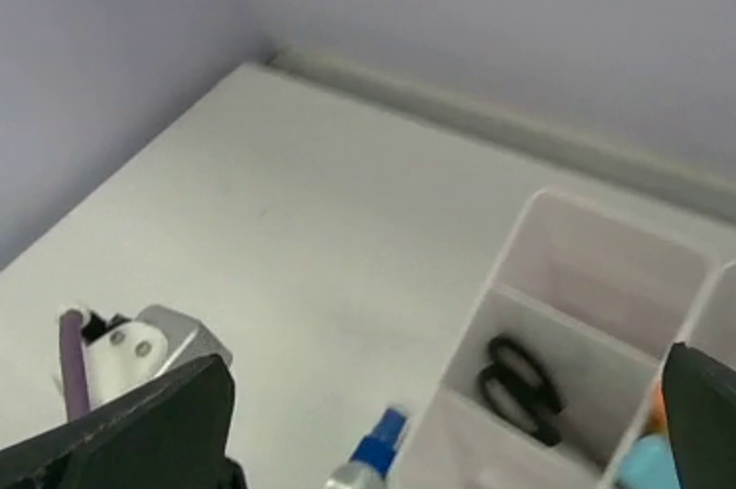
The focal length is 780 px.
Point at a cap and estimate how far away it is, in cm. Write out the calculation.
Location: (366, 454)
Opposite edges: (368, 465), (399, 410)
Span in the image = sqrt((399 - 368)^2 + (465 - 410)^2) = 63 px
Real span: about 3.7 cm
Distance = focal length * real span / span in the image = 780 * 3.7 / 63 = 45.8 cm
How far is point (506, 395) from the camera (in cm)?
37.4
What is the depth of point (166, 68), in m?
0.72
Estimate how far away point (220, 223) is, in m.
0.62
